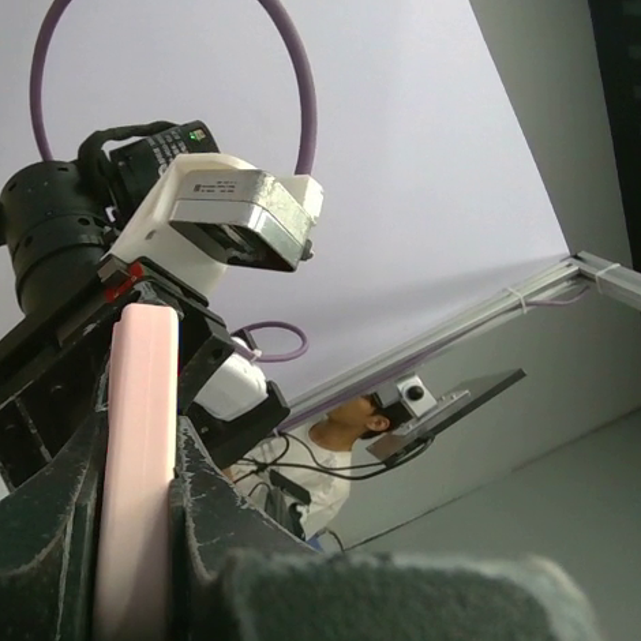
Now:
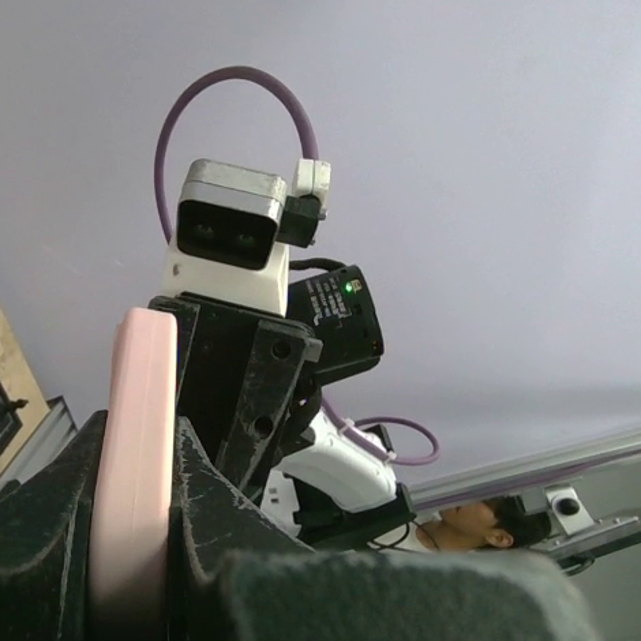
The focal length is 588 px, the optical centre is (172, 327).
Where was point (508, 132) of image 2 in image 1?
[314, 60]
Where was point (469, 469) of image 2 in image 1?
[332, 377]
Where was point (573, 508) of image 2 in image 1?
[419, 393]
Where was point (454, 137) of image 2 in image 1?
[267, 70]
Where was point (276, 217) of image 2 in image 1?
moved
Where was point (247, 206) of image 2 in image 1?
moved
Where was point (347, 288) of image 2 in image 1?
moved
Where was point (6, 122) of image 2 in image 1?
out of view
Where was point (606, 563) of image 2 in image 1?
[471, 420]
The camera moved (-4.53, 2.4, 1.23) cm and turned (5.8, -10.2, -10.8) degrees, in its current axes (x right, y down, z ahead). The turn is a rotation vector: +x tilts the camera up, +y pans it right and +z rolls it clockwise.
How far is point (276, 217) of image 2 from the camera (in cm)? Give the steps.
Same point in image 1: it moved, so can't triangulate
Depth ≈ 23.5 cm
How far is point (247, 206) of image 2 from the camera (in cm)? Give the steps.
Same point in image 1: it moved, so can't triangulate
Depth ≈ 23.5 cm
